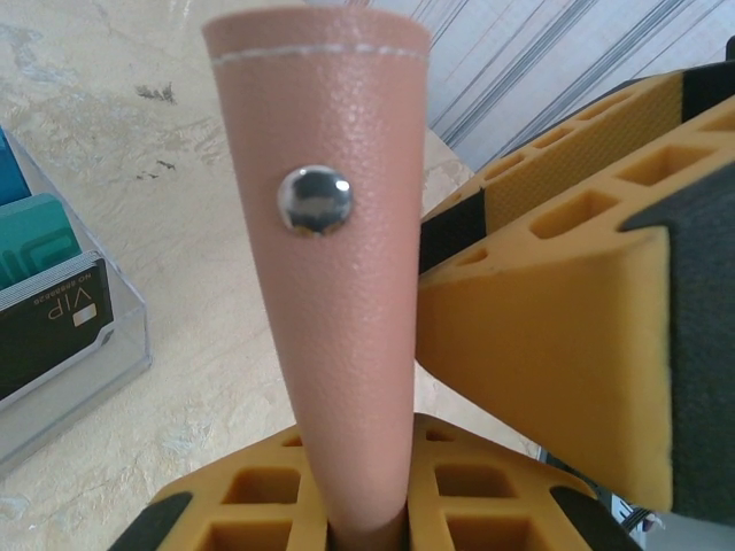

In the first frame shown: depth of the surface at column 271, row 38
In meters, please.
roughly 0.035 metres
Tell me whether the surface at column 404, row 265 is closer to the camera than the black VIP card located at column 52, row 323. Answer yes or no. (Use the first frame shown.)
yes
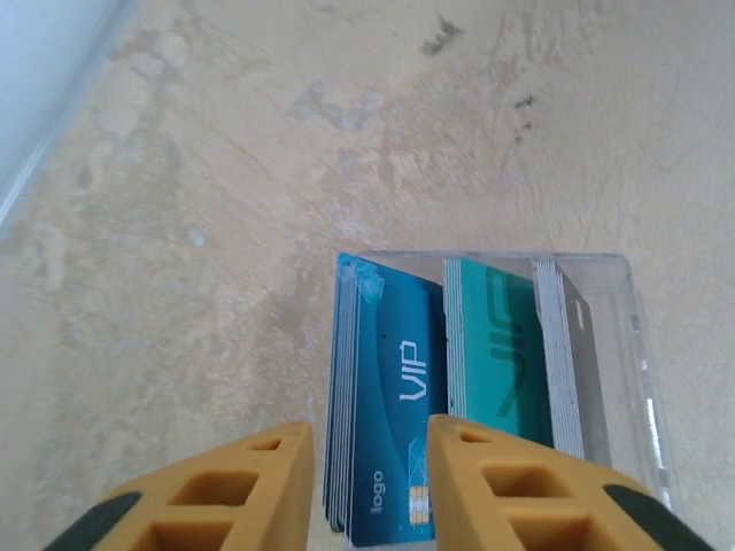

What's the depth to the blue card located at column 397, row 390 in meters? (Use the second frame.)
roughly 0.153 metres
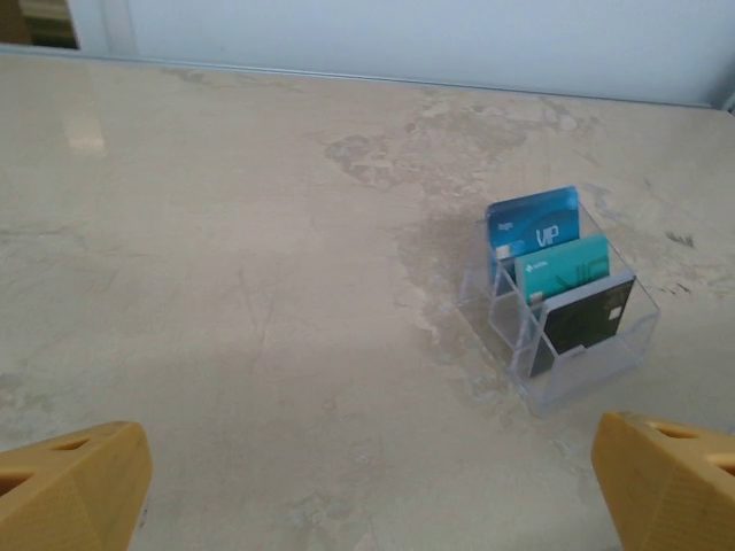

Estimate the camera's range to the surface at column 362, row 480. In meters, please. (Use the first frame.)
roughly 0.051 metres
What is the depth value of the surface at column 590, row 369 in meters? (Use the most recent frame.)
roughly 0.306 metres
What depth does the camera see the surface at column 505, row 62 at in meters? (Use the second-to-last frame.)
roughly 0.265 metres
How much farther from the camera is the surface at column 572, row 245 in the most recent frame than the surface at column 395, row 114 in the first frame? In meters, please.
0.269 metres
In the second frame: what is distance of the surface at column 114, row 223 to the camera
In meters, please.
roughly 0.294 metres
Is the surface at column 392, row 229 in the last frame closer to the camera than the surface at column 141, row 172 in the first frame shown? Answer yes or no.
no
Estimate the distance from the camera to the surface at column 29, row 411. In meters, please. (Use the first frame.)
roughly 0.201 metres
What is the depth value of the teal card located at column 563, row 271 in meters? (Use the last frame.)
roughly 0.303 metres
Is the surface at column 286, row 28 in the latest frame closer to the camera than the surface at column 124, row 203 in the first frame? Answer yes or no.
no
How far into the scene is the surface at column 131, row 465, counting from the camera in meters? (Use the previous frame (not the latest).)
roughly 0.231 metres
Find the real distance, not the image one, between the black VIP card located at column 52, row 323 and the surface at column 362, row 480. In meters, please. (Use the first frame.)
roughly 0.199 metres
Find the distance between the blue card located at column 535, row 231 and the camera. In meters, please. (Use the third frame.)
roughly 0.311 metres
